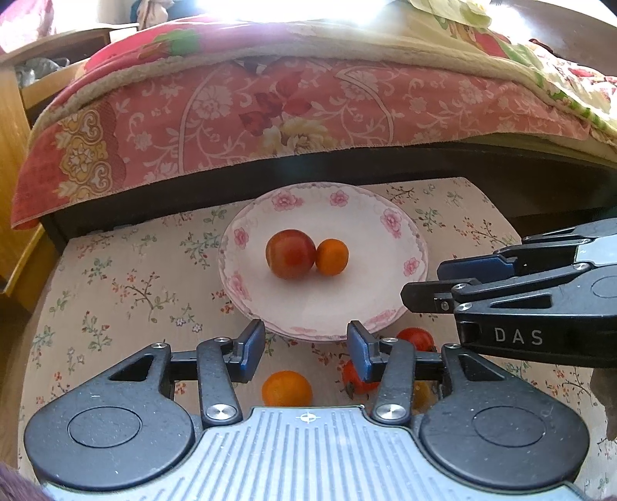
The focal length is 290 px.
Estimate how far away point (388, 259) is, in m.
0.262
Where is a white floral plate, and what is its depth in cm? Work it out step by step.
Pixel: (316, 306)
Endpoints: (219, 269), (426, 254)
Size in pixels = √((426 - 219)² + (269 - 254)²) = 208 px
Actual size ≈ 17.4 cm
Depth = focal length · actual size / size in pixels = 290 · 17.4 / 208 = 24.3 cm
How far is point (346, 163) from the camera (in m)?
0.329
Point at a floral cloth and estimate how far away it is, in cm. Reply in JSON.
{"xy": [127, 289], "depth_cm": 25.0}
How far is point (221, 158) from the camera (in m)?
0.294
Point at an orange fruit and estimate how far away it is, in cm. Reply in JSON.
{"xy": [285, 388], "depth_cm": 16.7}
